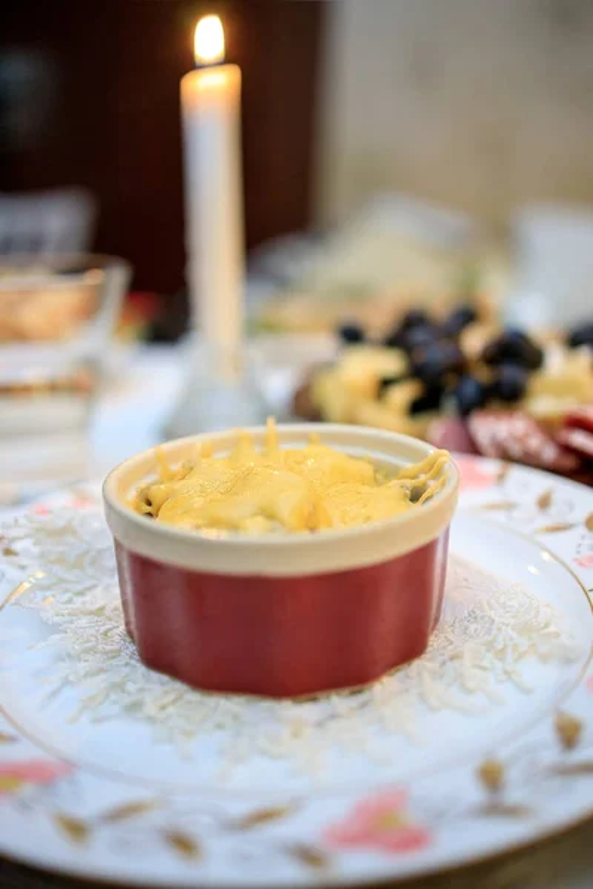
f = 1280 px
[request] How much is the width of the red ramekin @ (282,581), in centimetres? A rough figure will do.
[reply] 8
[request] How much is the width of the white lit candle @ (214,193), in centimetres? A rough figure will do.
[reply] 2
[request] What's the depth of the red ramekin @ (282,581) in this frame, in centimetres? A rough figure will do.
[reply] 31
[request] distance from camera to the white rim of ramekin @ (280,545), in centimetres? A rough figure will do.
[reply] 31
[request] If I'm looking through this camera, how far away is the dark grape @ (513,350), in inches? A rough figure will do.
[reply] 20
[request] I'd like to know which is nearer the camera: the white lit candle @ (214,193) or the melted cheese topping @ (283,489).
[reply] melted cheese topping
